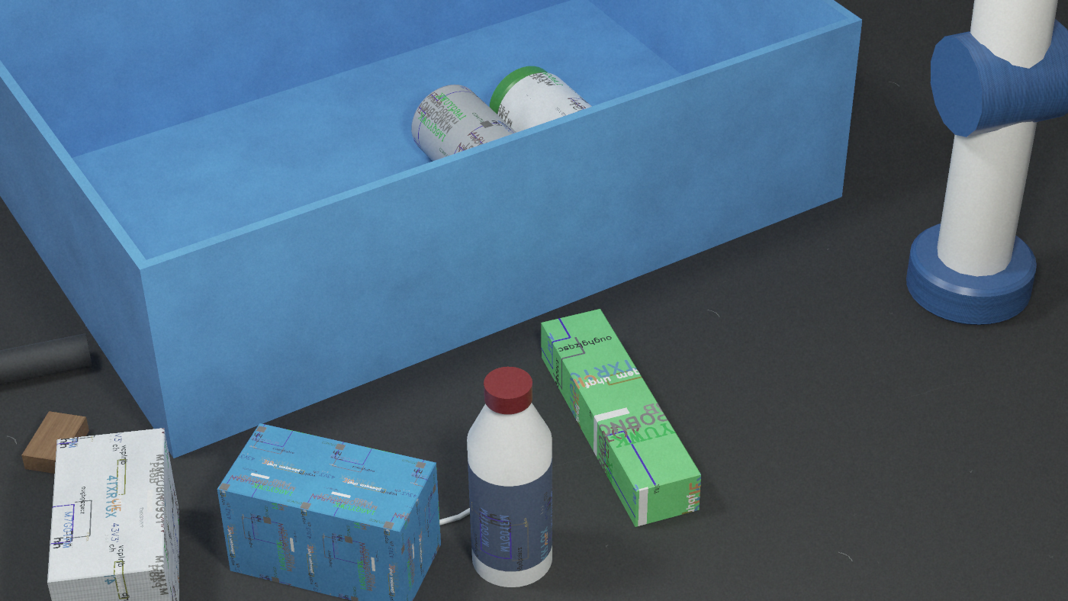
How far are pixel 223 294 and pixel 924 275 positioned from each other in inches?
21.07

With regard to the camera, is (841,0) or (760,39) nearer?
(760,39)

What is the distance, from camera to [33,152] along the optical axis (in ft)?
4.608

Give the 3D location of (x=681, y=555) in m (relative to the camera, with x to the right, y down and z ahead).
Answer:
(0.099, 0.171, 1.260)

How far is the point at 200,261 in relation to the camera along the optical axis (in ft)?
4.112

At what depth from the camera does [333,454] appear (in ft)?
4.026

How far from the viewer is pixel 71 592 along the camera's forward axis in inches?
45.39

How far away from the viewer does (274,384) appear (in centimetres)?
135.0

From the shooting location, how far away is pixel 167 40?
1.612 meters

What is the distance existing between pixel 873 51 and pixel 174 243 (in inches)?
26.55

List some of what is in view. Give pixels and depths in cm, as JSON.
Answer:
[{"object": "block", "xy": [47, 437], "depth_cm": 133.4}]

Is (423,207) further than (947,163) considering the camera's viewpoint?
No

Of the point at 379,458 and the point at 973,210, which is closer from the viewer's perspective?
the point at 379,458

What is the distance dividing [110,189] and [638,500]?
583mm

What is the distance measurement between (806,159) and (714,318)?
0.168m

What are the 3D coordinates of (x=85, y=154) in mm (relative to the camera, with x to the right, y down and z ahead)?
(-388, -126, 1630)

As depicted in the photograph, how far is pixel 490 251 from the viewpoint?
1.392 m

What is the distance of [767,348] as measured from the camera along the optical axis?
1.425m
